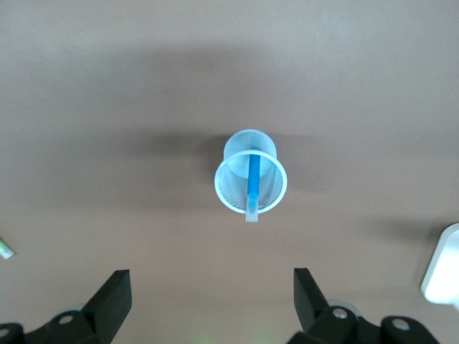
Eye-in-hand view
On which side, left or right, of the fingers is the blue cup at (x=251, y=183)? Answer in JSON.
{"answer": "right"}

Would a 15 centimetres advance of the TCP along its approach vector fall short of the blue cup at (x=251, y=183)? Answer in JSON.
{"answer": true}

